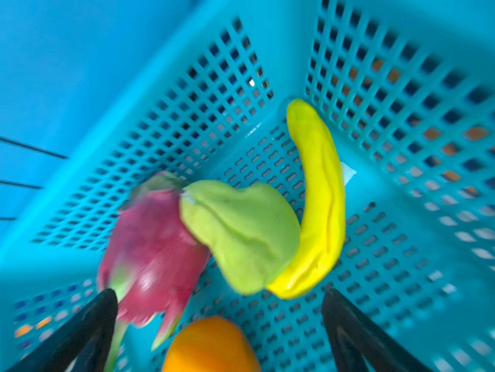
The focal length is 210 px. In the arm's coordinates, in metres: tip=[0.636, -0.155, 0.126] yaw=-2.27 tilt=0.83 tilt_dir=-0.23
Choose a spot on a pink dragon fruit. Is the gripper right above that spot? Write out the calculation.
Pink dragon fruit: pixel (154, 261)
Spot straight below the gripper: (246, 281)
Error right in the image ≈ -0.059 m
Error up in the image ≈ 0.011 m
Image right, in the arm's axes = (cos(yaw), sin(yaw)) = (cos(-2.27), sin(-2.27)) = (-0.644, -0.765)
Image up, in the arm's axes = (-sin(yaw), cos(yaw)) = (0.765, -0.644)
Move = error right × image right + error up × image up = -0.059 × (-0.644, -0.765) + 0.011 × (0.765, -0.644) = (0.046, 0.038) m
Goal = tip + move = (0.636, -0.155) + (0.046, 0.038) = (0.682, -0.117) m
Distance to move = √(0.046² + 0.038²) = 0.060 m
Lined up (within 0.02 m)? 0.060 ≥ 0.02, so no
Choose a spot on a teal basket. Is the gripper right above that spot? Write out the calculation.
Teal basket: pixel (408, 73)
Spot straight below the gripper: (246, 281)
Error right in the image ≈ 0.093 m
Error up in the image ≈ 0.098 m
Image right, in the arm's axes = (cos(yaw), sin(yaw)) = (cos(-2.27), sin(-2.27)) = (-0.644, -0.765)
Image up, in the arm's axes = (-sin(yaw), cos(yaw)) = (0.765, -0.644)
Move = error right × image right + error up × image up = 0.093 × (-0.644, -0.765) + 0.098 × (0.765, -0.644) = (0.015, -0.134) m
Goal = tip + move = (0.636, -0.155) + (0.015, -0.134) = (0.651, -0.289) m
Distance to move = √(0.015² + (-0.134)²) = 0.135 m
Lined up (within 0.02 m)? 0.135 ≥ 0.02, so no
